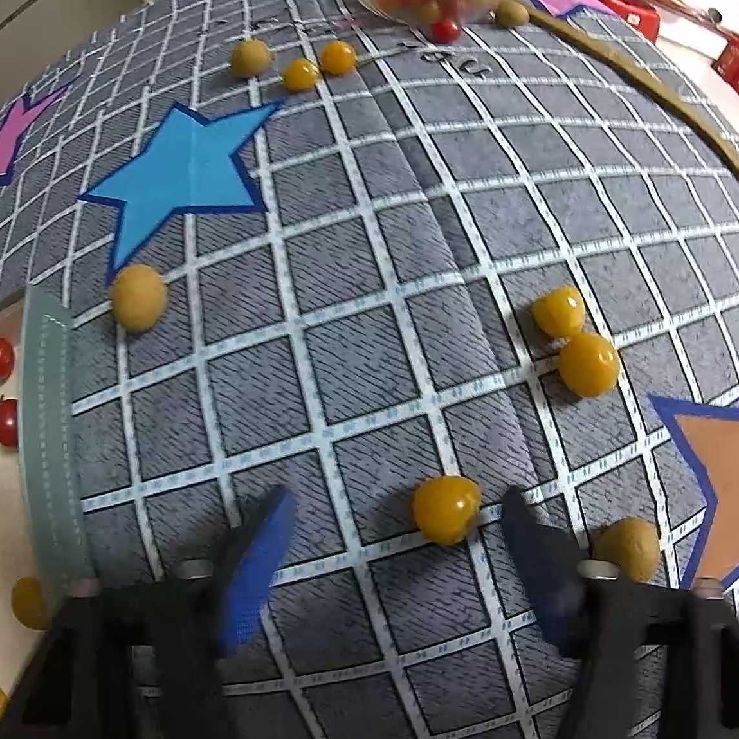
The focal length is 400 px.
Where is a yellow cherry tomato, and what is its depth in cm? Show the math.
Pixel: (446, 508)
Edges: (412, 509), (479, 512)
Apparent span = √((479 - 412)² + (512 - 509)²) = 67 px
True span ≈ 2.1 cm
Distance from the camera = focal length × true span / apparent span = 400 × 2.1 / 67 = 12.5 cm
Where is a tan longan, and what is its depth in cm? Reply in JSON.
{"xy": [629, 545], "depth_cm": 10.7}
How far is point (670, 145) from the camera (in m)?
0.18
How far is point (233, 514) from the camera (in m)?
0.13
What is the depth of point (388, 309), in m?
0.14
